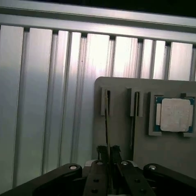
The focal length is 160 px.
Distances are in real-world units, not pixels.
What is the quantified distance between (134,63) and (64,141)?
0.490 feet

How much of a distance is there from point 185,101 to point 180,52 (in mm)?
72

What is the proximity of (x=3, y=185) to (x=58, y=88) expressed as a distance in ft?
0.509

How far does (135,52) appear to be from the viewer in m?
0.228

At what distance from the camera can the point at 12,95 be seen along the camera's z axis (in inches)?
8.74

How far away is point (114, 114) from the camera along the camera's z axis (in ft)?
0.727

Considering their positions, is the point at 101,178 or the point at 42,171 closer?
the point at 101,178

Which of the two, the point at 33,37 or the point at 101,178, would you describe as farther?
the point at 33,37

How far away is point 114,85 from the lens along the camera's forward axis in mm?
222

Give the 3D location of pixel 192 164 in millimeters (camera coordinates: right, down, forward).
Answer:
(134, 94, 224)

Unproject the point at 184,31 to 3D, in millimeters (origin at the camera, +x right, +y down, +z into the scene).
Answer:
(125, -96, 230)

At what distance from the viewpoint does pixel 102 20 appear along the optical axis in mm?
224

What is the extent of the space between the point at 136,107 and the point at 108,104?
34 mm

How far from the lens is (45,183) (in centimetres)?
8.2

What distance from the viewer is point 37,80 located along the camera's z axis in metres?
0.223

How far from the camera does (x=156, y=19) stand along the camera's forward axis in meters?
0.225

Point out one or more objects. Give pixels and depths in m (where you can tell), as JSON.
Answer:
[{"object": "ram", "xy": [107, 119]}, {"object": "grey holder", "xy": [171, 159], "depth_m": 0.223}]
